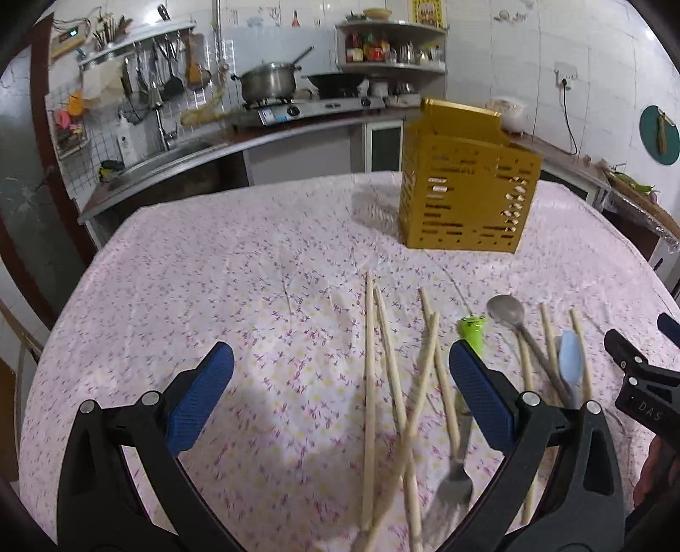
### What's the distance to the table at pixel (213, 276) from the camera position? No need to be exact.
26 cm.

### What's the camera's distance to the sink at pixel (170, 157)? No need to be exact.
79 cm.

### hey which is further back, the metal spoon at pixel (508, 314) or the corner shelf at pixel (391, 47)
The corner shelf.

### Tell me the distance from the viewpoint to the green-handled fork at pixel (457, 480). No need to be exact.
11 cm.

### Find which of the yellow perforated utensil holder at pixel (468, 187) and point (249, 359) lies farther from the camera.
The yellow perforated utensil holder at pixel (468, 187).

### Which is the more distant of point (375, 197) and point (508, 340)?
Point (375, 197).

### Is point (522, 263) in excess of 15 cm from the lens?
Yep.

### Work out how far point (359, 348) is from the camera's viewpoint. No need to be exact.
20 cm.

